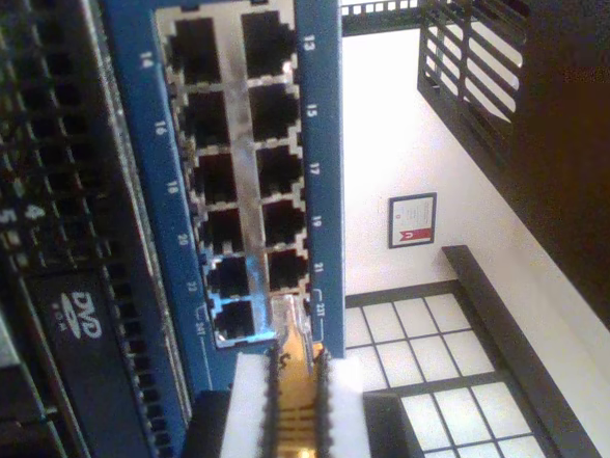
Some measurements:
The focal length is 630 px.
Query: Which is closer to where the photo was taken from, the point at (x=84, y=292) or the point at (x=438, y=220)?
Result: the point at (x=84, y=292)
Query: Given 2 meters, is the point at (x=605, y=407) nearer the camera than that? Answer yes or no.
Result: no
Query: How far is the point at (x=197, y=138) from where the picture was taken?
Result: 0.14 meters
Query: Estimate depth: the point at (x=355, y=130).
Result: 4.17 meters
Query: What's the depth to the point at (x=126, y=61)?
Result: 0.12 meters
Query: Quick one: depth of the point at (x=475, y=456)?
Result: 3.50 meters
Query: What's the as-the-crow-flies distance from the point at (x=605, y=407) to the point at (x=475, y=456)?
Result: 0.87 meters
